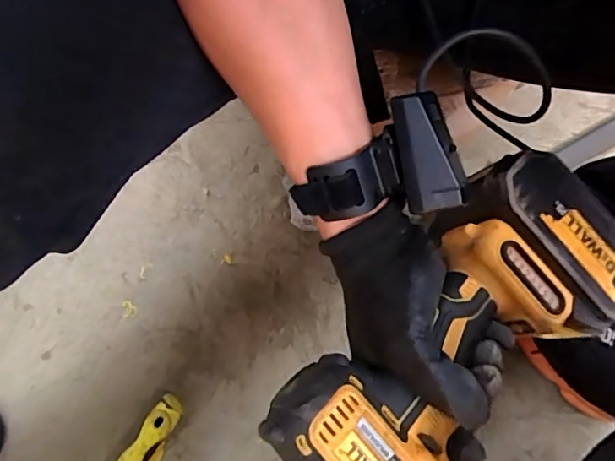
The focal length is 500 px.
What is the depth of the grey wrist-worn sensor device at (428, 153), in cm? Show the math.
Edge pixels: (416, 92), (442, 211)
Real size ≈ 7.0 cm
Size in the image = sqrt((442 - 416)^2 + (211 - 92)^2) = 122 px
Depth = focal length * real size / size in the image = 500 * 7.0 / 122 = 28.7 cm
